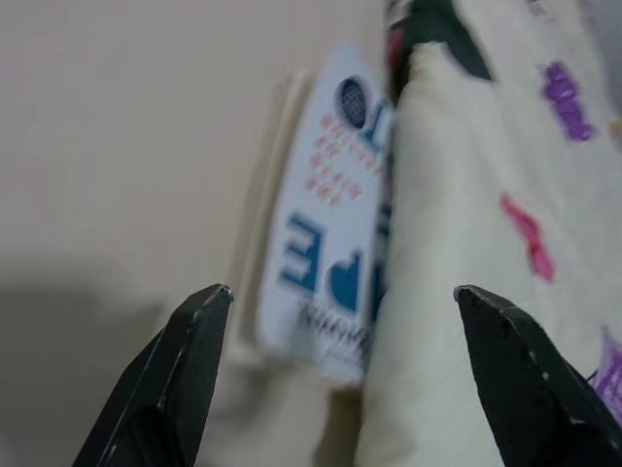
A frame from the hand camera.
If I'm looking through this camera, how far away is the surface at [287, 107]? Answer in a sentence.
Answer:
The surface at [287, 107] sits 26.3 centimetres from the camera.
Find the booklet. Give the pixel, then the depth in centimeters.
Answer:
[330, 253], 22.2 centimetres
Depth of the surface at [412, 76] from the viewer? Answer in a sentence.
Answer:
The range from the camera to the surface at [412, 76] is 32.6 centimetres.
